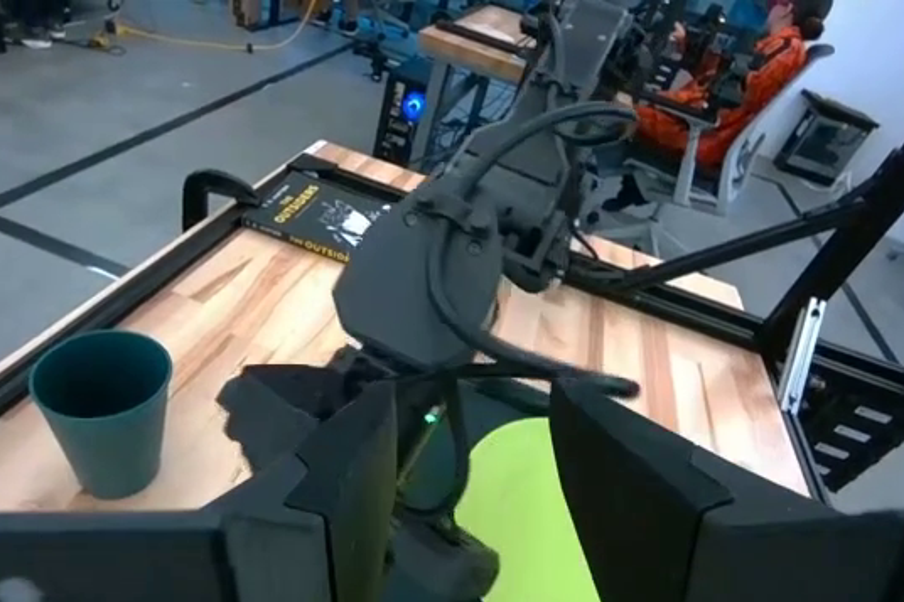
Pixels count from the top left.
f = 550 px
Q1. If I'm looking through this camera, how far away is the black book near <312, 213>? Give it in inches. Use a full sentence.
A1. The range from the camera to the black book near <312, 213> is 29.1 in.

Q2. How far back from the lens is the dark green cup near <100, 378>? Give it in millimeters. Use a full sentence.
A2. The camera is separated from the dark green cup near <100, 378> by 390 mm.

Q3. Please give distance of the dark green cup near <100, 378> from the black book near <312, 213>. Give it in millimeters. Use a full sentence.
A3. The estimated distance from the black book near <312, 213> to the dark green cup near <100, 378> is 402 mm.

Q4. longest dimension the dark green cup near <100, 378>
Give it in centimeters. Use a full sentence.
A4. Tip to tip, the dark green cup near <100, 378> measures about 11.6 cm.

